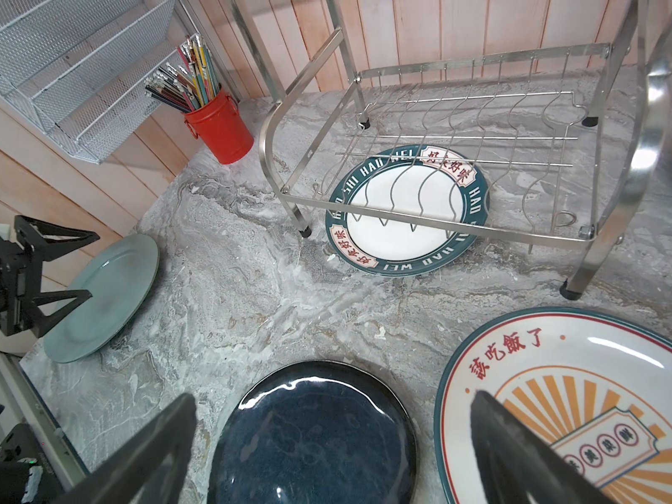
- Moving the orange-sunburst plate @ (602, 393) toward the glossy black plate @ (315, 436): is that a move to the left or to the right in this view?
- Left
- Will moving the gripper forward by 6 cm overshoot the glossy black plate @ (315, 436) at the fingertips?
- No
